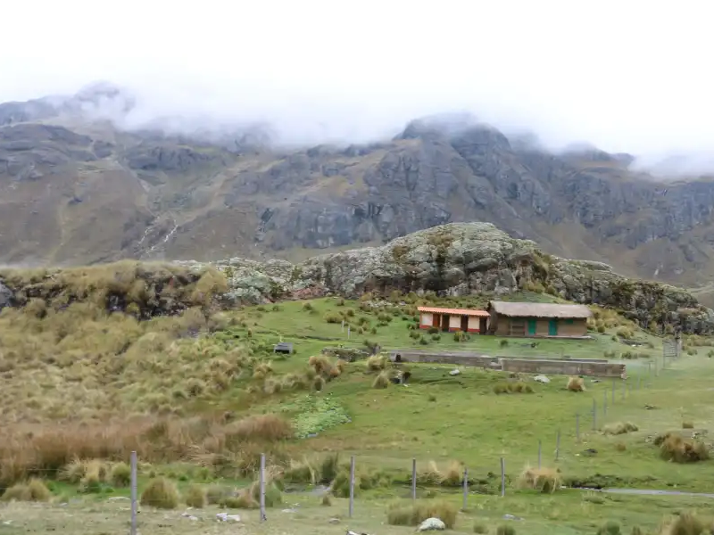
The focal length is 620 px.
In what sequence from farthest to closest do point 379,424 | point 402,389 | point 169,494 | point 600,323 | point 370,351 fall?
point 600,323, point 370,351, point 402,389, point 379,424, point 169,494

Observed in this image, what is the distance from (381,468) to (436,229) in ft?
172

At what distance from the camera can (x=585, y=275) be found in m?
69.6

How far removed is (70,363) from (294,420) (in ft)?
60.4

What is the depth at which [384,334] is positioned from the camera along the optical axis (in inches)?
1736

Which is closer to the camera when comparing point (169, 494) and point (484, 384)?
point (169, 494)

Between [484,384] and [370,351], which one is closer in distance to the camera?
[484,384]

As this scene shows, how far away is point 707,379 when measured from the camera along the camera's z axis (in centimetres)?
3301

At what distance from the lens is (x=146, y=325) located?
44839mm

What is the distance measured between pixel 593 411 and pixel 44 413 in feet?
78.6

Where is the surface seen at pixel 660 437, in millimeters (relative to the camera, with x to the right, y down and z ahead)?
(10076, 5639, 20487)

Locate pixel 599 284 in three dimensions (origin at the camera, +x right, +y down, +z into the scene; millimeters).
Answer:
(27103, 1956, 69154)

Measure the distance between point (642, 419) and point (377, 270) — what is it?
36976 millimetres

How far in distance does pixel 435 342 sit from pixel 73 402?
22715 mm

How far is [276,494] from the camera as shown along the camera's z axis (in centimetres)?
1421

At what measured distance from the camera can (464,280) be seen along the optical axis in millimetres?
59846

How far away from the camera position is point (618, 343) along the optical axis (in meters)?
45.2

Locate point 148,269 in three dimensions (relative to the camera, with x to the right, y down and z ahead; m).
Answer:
(-17.20, 0.19, 51.29)

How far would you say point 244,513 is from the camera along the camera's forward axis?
12646 mm

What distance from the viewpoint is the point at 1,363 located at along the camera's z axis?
3694 centimetres

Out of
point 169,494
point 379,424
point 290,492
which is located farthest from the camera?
point 379,424

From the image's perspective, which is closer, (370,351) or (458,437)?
(458,437)

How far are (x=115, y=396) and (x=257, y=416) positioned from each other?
35.6 feet
